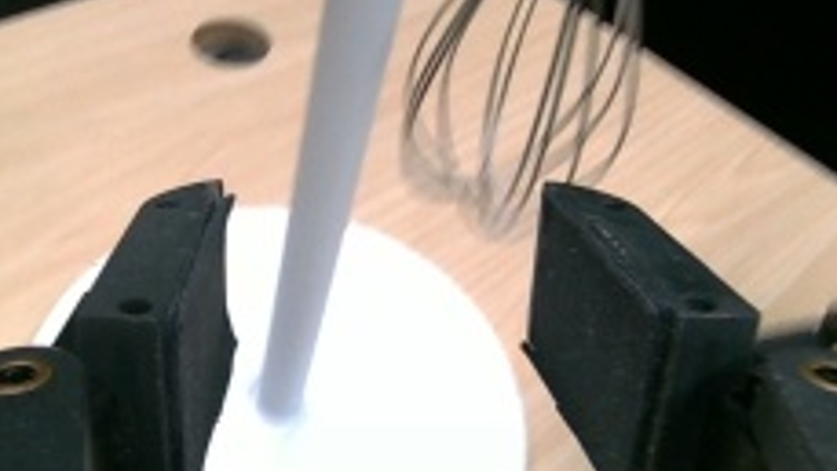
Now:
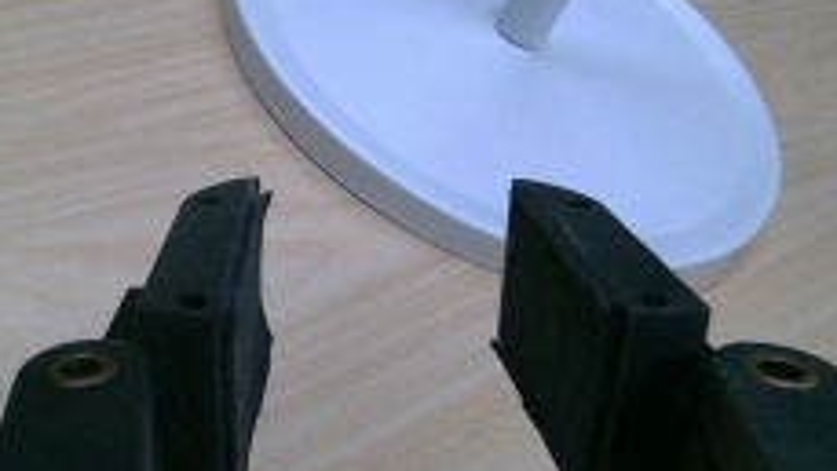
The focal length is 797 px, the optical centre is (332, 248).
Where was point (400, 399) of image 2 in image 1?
out of view
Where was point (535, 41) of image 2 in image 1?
[293, 411]
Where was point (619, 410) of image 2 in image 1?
on the gripper
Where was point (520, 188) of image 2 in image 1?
on the gripper
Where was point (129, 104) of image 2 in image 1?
out of view
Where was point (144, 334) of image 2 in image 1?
on the gripper
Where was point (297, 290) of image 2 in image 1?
out of view
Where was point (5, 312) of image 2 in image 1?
out of view
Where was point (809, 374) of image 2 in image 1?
on the gripper
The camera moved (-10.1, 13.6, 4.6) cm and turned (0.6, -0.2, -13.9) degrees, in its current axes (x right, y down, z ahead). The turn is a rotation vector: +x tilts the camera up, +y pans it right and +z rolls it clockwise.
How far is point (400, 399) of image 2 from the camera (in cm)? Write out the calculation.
Same point in image 1: out of view, so can't triangulate
Depth ~ 18.8 cm
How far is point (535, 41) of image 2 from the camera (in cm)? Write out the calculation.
Same point in image 1: (293, 411)
Lens distortion: small
With the camera's turn undone = (293, 411) rotated by (-0.6, 0.2, 13.9) degrees = (257, 406)
Shift in y = 406 - 41 = 365 px
Pixels from centre = 406 - 248 = 158 px
Depth = (focal length * move down - pixels from centre * move ahead) / shift = (797 * 13.6 - 158 * 4.6) / 365 = (10839.2 - 726.8) / 365 = 10112.4 / 365 = 27.7 cm
